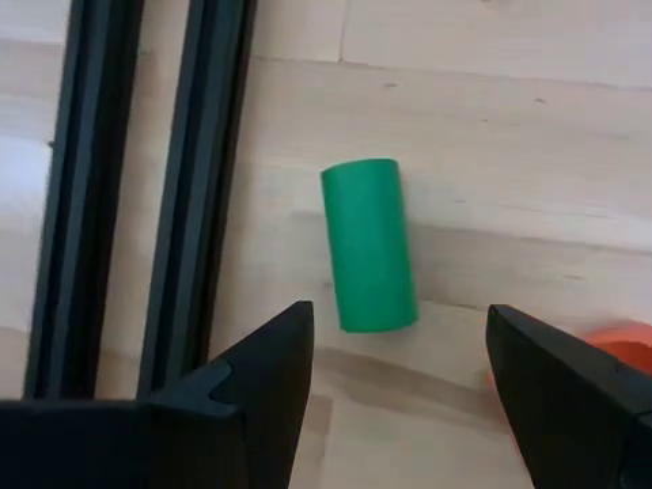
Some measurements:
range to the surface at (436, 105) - 18.3 cm
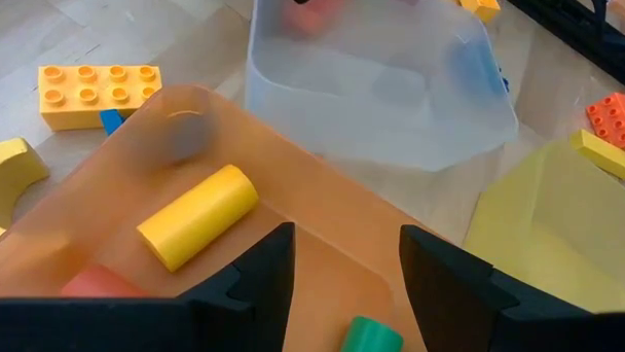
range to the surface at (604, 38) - 44.1 cm
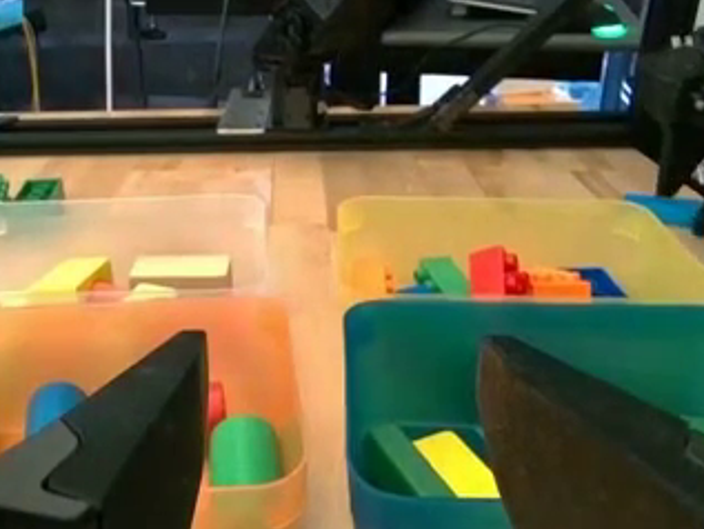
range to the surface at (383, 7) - 103.8 cm
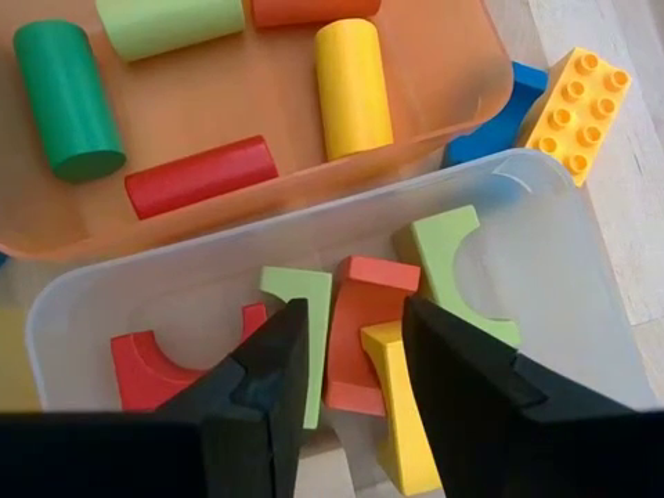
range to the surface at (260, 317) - 17.4 cm
